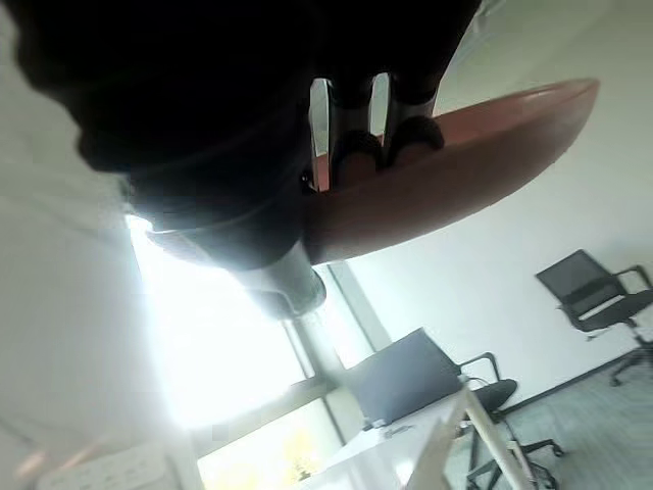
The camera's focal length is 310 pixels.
the plate at column 480, row 153 depth estimate - 73 mm
point-to-point distance pixel column 490, row 139–the plate at column 480, row 153 - 4 mm
depth order pixel column 405, row 205 vs pixel column 129, row 474 - farther - pixel column 129, row 474
farther from camera (pixel column 490, row 139 vs pixel column 559, row 344) - pixel column 559, row 344
sensor-to-pixel column 595, row 259 distance - 1629 mm
far object pixel column 203, row 242 vs pixel column 377, row 168 - pixel column 377, row 168
